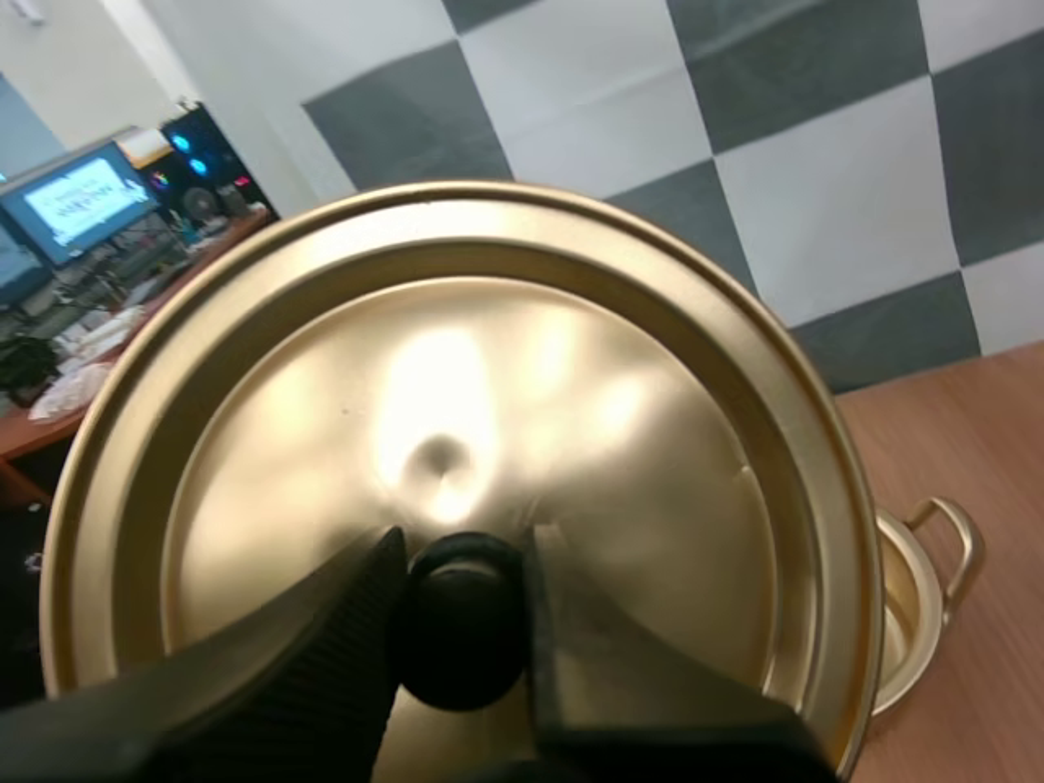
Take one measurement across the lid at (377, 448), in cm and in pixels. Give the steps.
True size ≈ 17.1 cm
Endpoints: (87, 420), (866, 497)
Size in the image = sqrt((866 - 87)^2 + (497 - 420)^2) = 783 px
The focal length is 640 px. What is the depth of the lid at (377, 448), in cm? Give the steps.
Distance = focal length * true size / size in the image = 640 * 17.1 / 783 = 14.0 cm
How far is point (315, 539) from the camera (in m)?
0.144
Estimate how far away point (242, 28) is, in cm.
49.7
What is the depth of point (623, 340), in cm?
14.8
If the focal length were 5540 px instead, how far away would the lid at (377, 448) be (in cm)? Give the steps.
Distance = focal length * true size / size in the image = 5540 * 17.1 / 783 = 121.0 cm
